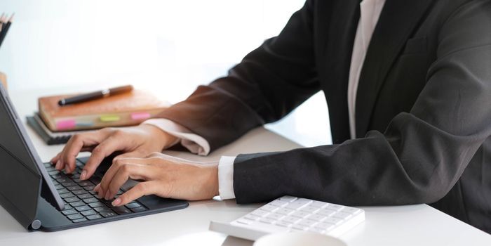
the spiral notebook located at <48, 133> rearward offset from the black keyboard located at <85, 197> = 0.34 m.
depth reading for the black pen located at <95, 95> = 1.77 m.
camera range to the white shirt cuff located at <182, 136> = 1.54 m.
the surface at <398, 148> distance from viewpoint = 1.30 m.
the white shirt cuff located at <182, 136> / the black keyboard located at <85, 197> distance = 0.26 m.
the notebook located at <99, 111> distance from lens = 1.70 m.
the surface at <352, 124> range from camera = 1.68 m.
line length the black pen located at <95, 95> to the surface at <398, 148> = 0.65 m.
